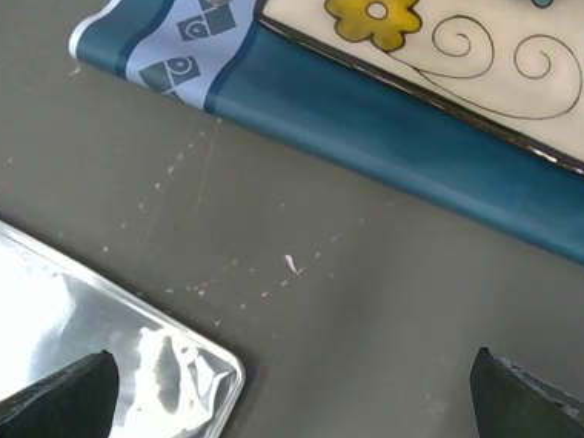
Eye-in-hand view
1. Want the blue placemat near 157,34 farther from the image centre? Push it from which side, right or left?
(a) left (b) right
b
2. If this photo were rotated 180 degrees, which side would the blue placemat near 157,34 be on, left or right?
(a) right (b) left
a
